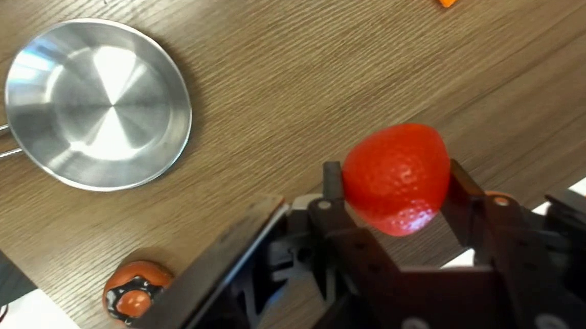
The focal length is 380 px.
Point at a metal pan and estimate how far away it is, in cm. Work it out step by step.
Location: (109, 106)
Edge pixels: (50, 28), (145, 183)
Size in the image = sqrt((145 - 50)**2 + (183 - 28)**2) = 182 px
Actual size ~ 14.2 cm
Depth = focal length * actual size / size in the image = 380 * 14.2 / 182 = 29.6 cm
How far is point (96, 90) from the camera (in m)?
0.320
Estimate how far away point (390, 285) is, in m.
0.082
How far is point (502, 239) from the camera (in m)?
0.101
